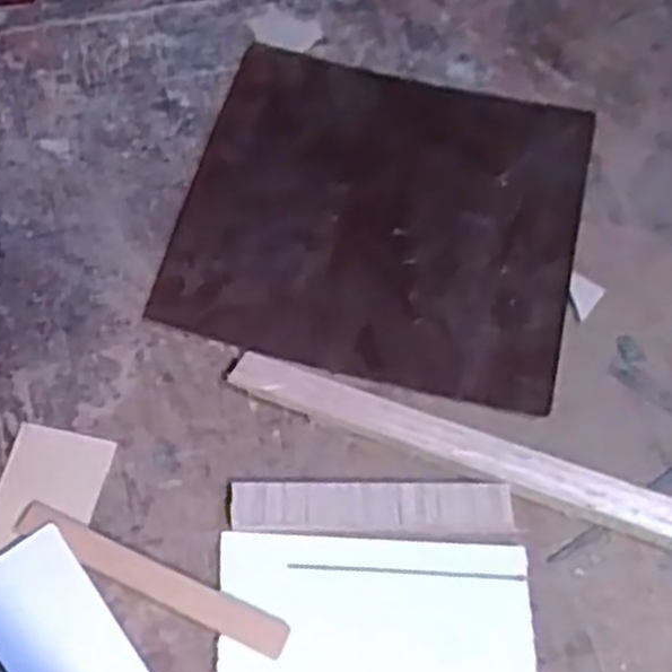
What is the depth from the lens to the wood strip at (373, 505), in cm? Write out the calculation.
Opposite edges: (229, 509), (512, 509)
True size parallel to the image plane ≈ 19.0 cm
Size in the image = 512 − 229 = 283 px
Focal length ≈ 890 px
Depth = focal length × true size / size in the image = 890 × 19.0 / 283 = 59.8 cm
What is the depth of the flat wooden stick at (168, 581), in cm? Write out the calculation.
Opposite edges: (20, 515), (284, 643)
True size parallel to the image plane ≈ 19.1 cm
Size in the image = √((284 − 20)² + (643 − 515)²) = 293 px
Depth = focal length × true size / size in the image = 890 × 19.1 / 293 = 58.0 cm
